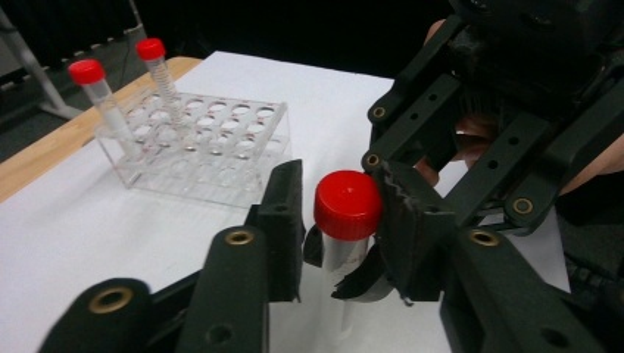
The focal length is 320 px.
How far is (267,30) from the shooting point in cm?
114.4

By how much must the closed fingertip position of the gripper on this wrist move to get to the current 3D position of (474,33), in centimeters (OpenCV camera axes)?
(5.4, -6.4, 1.2)

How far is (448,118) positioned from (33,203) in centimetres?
38.0

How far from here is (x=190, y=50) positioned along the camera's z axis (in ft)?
4.612

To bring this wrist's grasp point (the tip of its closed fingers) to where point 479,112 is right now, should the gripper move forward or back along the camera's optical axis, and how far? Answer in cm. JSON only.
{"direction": "forward", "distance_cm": 2.7}

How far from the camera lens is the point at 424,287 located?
0.076 m

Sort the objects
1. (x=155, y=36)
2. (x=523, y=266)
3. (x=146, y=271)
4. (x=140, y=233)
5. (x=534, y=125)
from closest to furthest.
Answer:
(x=523, y=266)
(x=534, y=125)
(x=146, y=271)
(x=140, y=233)
(x=155, y=36)

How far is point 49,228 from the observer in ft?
0.950

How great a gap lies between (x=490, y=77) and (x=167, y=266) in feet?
0.849

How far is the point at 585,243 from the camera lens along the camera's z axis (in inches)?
39.18

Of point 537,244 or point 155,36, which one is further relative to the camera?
point 155,36

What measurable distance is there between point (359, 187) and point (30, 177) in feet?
1.422

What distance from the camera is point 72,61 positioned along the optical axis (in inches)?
75.11

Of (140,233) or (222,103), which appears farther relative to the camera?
(222,103)

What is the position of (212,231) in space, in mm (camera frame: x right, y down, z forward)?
(-89, 49, 285)

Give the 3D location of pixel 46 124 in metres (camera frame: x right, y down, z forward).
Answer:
(-1.231, -0.245, 1.468)

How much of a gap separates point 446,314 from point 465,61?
0.098 metres

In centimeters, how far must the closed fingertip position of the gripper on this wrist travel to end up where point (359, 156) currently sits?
24.4

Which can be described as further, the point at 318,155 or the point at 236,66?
the point at 236,66

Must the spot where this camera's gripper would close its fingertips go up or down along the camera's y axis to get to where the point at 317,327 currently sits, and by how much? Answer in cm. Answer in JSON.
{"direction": "down", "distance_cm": 9.8}

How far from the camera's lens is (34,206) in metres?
0.309

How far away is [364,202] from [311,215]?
0.200m

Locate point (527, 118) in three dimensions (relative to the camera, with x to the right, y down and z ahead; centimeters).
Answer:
(7.3, -2.0, 10.7)

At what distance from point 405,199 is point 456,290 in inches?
0.88

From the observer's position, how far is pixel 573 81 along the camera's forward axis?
10.1 centimetres

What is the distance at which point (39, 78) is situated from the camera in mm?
1380

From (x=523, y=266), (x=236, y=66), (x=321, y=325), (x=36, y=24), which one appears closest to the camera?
(x=523, y=266)
